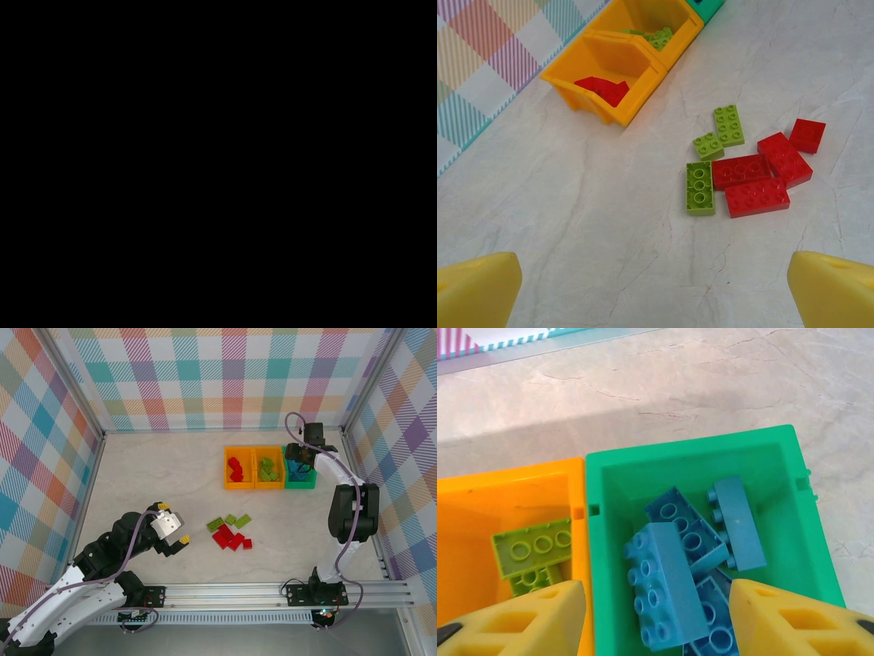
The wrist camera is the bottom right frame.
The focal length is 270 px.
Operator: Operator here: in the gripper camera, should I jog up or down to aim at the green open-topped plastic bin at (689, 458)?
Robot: up
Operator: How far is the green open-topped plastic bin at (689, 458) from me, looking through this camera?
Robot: 6.1 inches
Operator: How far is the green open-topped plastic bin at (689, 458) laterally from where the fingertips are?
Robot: right: 0.8 inches
